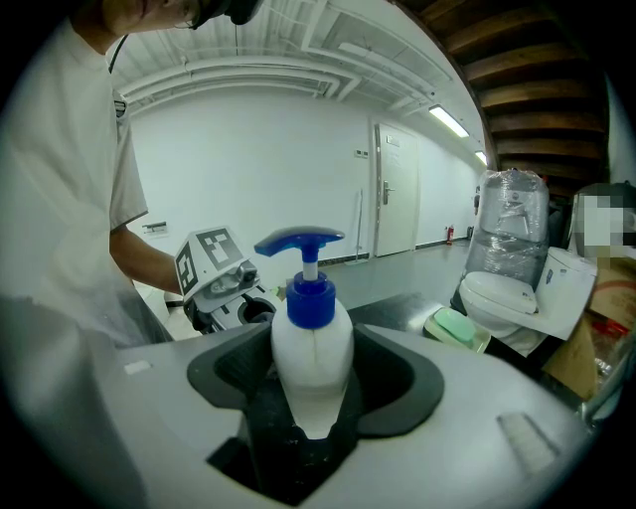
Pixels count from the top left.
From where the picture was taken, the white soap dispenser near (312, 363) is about 6.8 centimeters away.
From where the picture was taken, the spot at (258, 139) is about 134.1 centimeters away.
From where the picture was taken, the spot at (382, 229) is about 206.0 centimeters away.
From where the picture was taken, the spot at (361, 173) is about 177.0 centimeters away.
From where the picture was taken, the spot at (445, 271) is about 175.1 centimeters away.
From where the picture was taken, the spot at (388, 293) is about 148.2 centimeters away.
